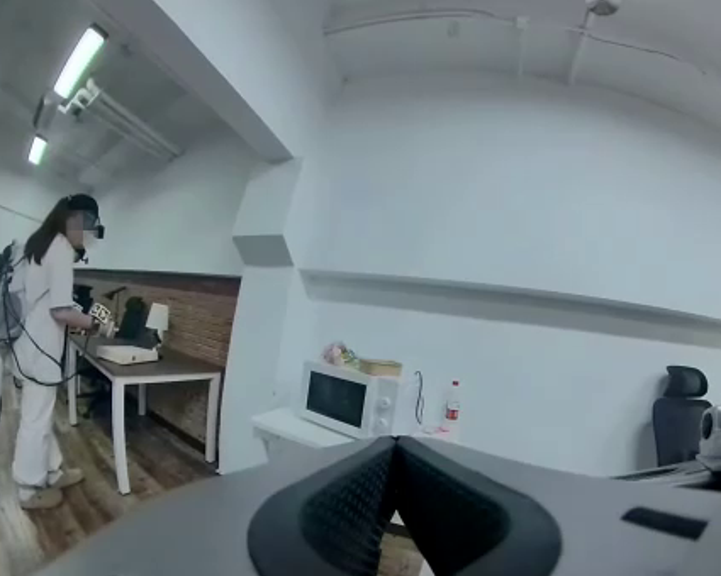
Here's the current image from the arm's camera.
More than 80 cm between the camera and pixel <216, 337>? yes
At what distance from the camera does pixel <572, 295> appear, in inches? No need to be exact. Looks like 39 in.
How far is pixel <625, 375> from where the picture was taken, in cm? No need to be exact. Roughly 88 cm from the viewpoint.
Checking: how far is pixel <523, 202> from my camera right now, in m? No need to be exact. Approximately 1.17 m.
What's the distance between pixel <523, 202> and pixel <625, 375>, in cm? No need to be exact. About 109 cm, straight-line.
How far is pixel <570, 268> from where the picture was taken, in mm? 1007 mm or so.
